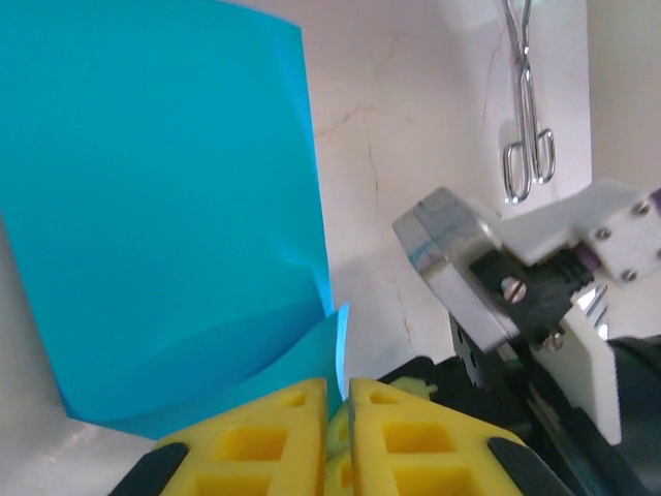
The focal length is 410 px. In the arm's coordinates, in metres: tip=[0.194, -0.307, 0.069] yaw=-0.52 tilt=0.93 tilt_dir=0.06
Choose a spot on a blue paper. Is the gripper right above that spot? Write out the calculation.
Blue paper: at (161, 206)
Where the gripper would land: (212, 358)
Gap right in the image ≈ -0.016 m
Gap up in the image ≈ 0.048 m
Image right, in the arm's axes = (cos(yaw), sin(yaw)) = (cos(-0.52), sin(-0.52)) = (0.868, -0.497)
Image up, in the arm's axes = (-sin(yaw), cos(yaw)) = (0.497, 0.868)
Move = gap right · image right + gap up · image up = -0.016 · (0.868, -0.497) + 0.048 · (0.497, 0.868) = (0.010, 0.050) m
Target = tip + move = (0.194, -0.307) + (0.010, 0.050) = (0.204, -0.257) m
Length of the move = √(0.010² + 0.050²) = 0.051 m
Lined up (within 0.02 m)? 0.051 ≥ 0.02, so no
